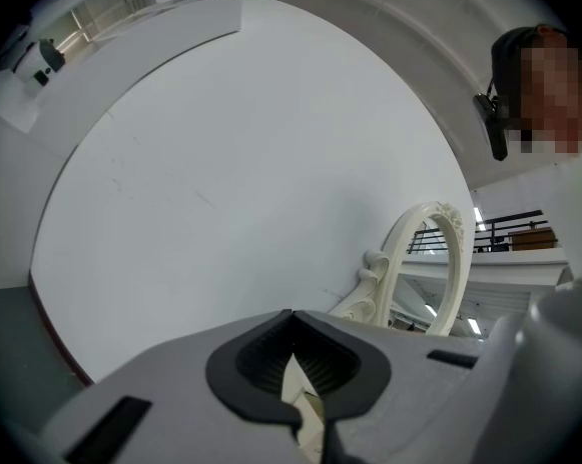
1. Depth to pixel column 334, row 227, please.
It's roughly 397 millimetres from the lens.
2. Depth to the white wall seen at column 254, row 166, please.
It's roughly 375 millimetres from the lens.
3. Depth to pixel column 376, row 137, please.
It's roughly 476 millimetres from the lens.
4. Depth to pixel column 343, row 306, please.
It's roughly 351 millimetres from the lens.
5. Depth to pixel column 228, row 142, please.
It's roughly 370 millimetres from the lens.
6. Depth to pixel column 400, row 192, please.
It's roughly 464 millimetres from the lens.
